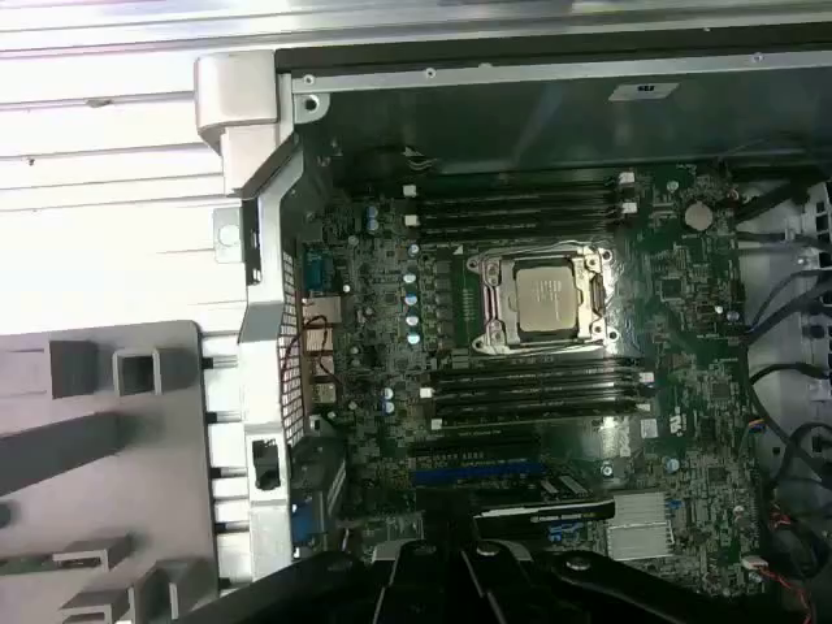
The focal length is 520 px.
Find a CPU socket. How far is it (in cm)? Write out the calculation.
Position in the image: (544, 293)
Edges: (484, 303), (606, 293)
Size in the image = sqrt((606 - 484)^2 + (303 - 293)^2) = 122 px
Real size ≈ 8.5 cm
Depth = focal length * real size / size in the image = 520 * 8.5 / 122 = 36.2 cm
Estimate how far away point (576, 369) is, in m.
0.357
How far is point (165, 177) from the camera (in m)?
0.375
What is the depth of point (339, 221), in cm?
36.0
